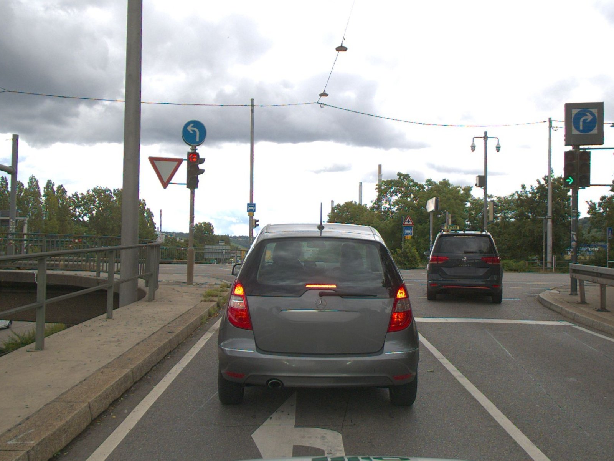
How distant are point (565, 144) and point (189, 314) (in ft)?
34.0

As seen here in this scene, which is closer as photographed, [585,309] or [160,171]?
[585,309]

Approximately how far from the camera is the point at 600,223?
50.4 m

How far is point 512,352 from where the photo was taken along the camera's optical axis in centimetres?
801

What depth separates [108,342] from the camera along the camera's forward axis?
23.9ft

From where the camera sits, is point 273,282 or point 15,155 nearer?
point 273,282

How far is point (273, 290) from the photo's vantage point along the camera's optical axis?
16.7 ft

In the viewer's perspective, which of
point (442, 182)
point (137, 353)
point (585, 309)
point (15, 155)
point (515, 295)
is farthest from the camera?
point (442, 182)

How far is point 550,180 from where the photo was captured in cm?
4736

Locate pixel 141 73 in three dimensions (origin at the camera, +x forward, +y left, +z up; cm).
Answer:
(1175, 312, 281)

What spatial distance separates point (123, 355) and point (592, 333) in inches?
283

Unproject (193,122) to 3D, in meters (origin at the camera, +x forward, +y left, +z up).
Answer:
(15.37, 2.79, 2.53)

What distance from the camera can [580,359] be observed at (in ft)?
25.3

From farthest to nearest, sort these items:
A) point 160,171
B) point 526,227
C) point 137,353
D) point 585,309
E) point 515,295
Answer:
1. point 526,227
2. point 515,295
3. point 160,171
4. point 585,309
5. point 137,353

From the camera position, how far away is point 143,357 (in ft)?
21.3

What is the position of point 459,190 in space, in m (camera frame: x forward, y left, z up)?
(56.74, -14.04, 3.51)

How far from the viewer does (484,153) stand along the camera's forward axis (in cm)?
2931

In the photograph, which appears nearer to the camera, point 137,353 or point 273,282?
point 273,282

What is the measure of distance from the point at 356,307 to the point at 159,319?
4989mm

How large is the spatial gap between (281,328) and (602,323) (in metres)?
7.47

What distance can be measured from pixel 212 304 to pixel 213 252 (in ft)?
100

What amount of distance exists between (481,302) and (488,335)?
5.09 meters

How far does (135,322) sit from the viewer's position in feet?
29.1
